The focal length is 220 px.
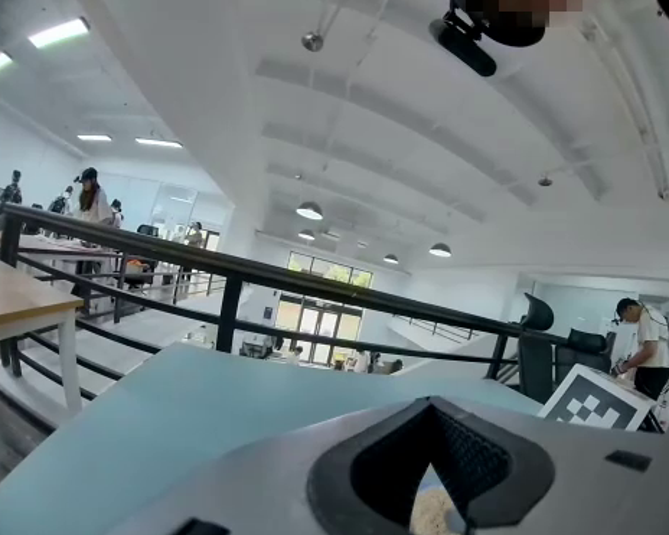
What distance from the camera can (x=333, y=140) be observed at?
4.049 meters

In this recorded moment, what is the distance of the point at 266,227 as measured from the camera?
661.0 centimetres

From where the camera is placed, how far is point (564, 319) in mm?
3007

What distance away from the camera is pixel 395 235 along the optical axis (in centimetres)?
680.9

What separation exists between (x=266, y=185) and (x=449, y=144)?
15.321 feet

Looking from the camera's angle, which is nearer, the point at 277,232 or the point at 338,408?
the point at 338,408

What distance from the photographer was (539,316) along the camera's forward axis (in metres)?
0.753

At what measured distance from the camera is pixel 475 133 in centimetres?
271.0

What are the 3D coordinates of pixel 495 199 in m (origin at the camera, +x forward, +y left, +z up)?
(3.891, -3.446, 1.611)

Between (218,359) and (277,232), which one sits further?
(277,232)

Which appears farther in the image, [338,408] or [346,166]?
[346,166]

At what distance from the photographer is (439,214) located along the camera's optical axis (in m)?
5.236

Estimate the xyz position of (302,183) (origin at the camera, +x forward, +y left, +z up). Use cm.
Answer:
(563.7, 87.7, 218.0)

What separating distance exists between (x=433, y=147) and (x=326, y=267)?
14.574 feet

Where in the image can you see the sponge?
(428,525)

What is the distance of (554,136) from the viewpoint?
5.874 feet

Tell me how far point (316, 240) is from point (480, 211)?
468.6 centimetres

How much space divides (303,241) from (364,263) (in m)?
1.967
